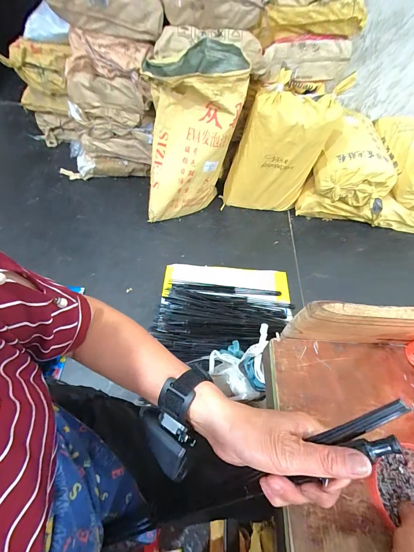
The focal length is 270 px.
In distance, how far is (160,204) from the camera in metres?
1.432

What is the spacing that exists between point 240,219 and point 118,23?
3.469ft

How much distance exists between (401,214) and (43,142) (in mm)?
2343

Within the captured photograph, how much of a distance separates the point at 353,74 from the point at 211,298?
3.449 feet

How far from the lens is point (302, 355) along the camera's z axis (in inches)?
13.28

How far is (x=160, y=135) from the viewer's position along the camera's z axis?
4.226ft

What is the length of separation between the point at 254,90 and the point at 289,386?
135.5 cm

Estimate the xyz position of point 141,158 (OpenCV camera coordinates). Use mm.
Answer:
(-396, -709, 1617)

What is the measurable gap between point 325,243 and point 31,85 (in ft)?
6.631

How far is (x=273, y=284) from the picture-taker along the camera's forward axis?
1.307 meters

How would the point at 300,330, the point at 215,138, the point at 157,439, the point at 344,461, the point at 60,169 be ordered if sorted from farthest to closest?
the point at 60,169, the point at 215,138, the point at 300,330, the point at 157,439, the point at 344,461

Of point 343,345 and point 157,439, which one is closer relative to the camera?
point 157,439

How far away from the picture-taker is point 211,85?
3.583 ft

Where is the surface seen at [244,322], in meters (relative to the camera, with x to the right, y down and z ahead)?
(0.143, 0.179, 1.031)

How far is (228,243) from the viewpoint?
61.16 inches

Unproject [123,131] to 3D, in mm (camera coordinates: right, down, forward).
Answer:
(-467, -809, 1501)

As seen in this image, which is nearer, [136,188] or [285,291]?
[285,291]

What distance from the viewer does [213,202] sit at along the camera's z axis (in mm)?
1657

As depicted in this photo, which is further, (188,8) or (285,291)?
(188,8)

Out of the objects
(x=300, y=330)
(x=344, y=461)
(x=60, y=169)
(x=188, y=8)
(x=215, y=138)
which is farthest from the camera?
(x=60, y=169)

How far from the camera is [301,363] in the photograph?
331 mm

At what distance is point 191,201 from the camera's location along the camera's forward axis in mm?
1493

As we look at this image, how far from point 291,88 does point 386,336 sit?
1262 mm
